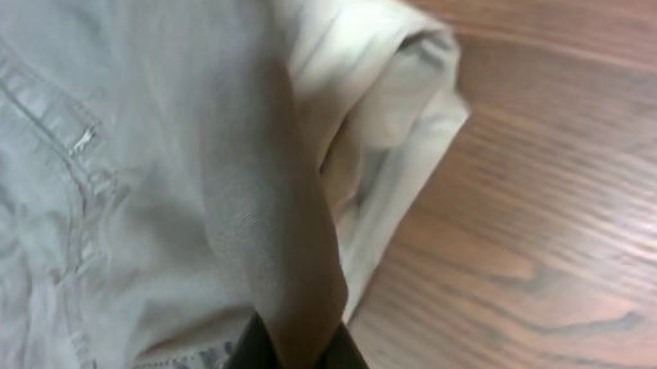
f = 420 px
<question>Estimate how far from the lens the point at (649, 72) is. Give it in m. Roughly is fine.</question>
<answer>0.17 metres</answer>
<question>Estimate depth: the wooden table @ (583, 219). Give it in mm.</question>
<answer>182 millimetres</answer>
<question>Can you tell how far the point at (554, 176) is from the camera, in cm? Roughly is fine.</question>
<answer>19 centimetres</answer>
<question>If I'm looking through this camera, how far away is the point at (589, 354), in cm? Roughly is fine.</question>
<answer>18 centimetres</answer>
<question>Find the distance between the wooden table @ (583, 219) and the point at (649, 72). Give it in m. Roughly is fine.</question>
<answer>0.06 metres</answer>
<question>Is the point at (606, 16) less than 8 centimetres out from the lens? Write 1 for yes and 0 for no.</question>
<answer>0</answer>
